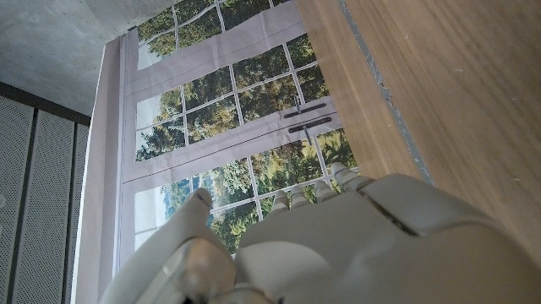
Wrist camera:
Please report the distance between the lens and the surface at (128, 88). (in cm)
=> The surface at (128, 88) appears at a camera distance of 79 centimetres.
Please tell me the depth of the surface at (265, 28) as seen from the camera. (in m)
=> In camera coordinates, the surface at (265, 28) has a depth of 0.69 metres.
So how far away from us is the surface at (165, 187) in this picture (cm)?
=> The z-distance from the camera to the surface at (165, 187) is 61 centimetres.
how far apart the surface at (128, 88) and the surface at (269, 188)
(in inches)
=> The 3D distance between the surface at (128, 88) and the surface at (269, 188) comes to 28 inches.
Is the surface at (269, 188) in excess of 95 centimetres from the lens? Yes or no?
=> No
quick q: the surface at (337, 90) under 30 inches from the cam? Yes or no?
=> Yes
